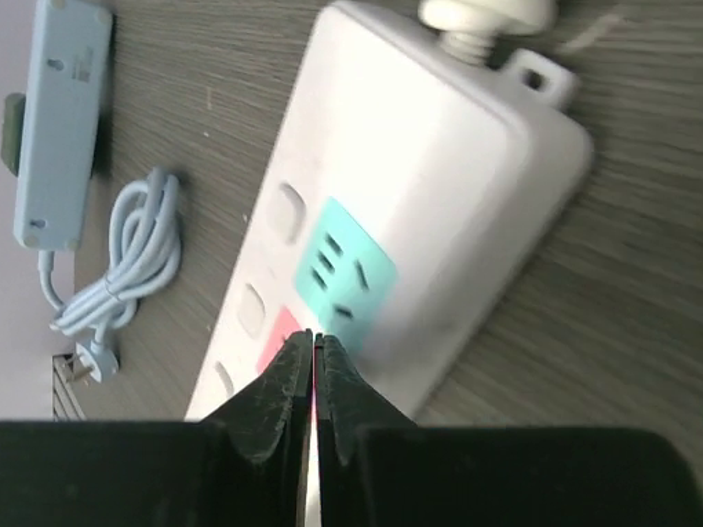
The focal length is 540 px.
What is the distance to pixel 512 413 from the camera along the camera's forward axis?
0.151 m

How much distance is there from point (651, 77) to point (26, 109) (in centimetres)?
37.2

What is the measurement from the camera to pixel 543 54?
5.41 inches

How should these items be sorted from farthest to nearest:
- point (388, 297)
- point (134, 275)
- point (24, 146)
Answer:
point (24, 146)
point (134, 275)
point (388, 297)

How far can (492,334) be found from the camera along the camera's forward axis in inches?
6.07

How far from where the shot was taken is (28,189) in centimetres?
35.3

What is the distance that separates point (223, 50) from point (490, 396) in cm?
19.7

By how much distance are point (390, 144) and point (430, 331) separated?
47mm

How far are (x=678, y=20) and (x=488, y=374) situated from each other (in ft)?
0.313

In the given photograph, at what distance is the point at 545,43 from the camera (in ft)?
0.449

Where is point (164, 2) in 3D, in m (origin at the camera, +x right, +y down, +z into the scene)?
(-0.104, -0.146, 0.299)

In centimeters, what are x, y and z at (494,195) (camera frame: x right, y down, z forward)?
(2.9, -1.4, 11.3)

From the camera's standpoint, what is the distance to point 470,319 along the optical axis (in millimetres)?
144

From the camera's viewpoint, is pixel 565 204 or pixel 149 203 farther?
pixel 149 203

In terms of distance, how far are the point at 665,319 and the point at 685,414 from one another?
2.1cm

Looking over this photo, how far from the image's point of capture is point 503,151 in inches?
4.35

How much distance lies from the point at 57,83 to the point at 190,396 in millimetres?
222

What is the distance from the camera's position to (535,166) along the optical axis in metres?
0.112

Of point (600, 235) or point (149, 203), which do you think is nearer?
point (600, 235)

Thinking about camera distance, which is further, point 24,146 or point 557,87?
point 24,146

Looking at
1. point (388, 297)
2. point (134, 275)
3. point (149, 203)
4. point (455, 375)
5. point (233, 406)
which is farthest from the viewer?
point (134, 275)

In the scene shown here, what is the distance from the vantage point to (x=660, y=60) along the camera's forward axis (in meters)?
0.118

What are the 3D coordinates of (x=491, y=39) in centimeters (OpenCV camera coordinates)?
(3.1, -5.0, 12.5)
